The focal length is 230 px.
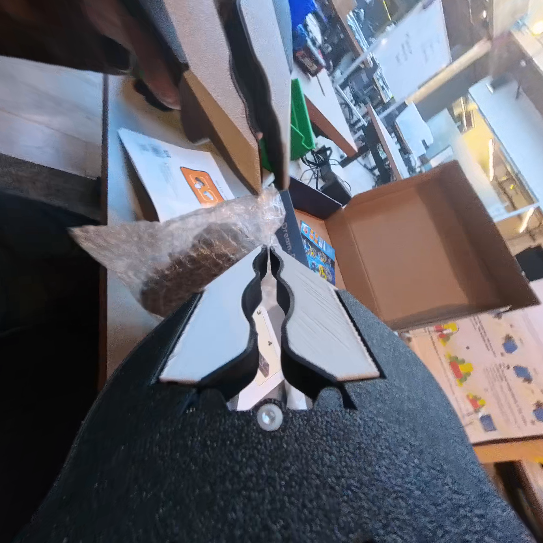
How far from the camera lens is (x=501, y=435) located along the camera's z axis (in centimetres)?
46.2

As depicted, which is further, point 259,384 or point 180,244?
point 259,384

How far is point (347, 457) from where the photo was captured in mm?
45

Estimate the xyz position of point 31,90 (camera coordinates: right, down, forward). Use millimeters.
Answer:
(-888, -670, 842)

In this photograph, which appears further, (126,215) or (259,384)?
(259,384)

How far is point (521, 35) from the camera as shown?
482.6 cm

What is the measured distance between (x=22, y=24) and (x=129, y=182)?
0.125 meters

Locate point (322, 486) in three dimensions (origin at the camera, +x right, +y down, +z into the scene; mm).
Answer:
(9, 39, 42)

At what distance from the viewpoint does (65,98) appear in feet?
3.014

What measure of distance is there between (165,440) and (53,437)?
269mm

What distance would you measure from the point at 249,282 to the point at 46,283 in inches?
11.28

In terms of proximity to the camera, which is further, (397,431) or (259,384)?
(259,384)

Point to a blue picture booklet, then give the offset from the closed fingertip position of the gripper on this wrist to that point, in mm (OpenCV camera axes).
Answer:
(318, 252), offset (105, -27, 352)

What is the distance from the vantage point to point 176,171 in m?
0.292

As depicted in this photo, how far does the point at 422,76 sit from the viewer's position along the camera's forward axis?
2.711m

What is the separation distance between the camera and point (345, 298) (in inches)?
3.68

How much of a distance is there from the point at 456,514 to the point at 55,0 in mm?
286

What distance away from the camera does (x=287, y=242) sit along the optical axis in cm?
38.7

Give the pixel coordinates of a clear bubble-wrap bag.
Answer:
(188, 243)
